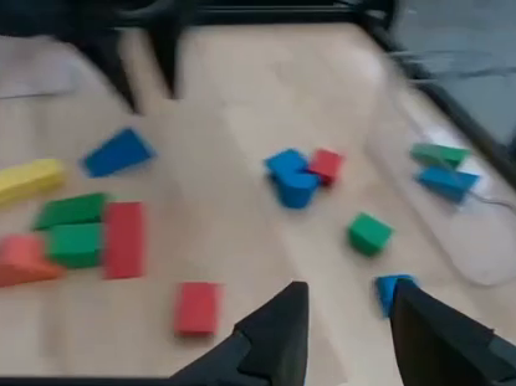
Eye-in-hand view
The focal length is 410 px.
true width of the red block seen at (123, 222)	3 cm
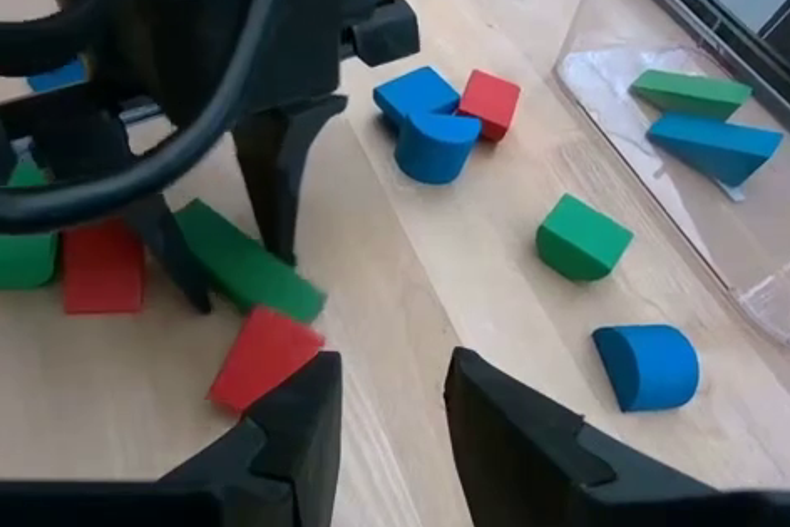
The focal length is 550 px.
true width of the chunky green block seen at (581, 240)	4 cm
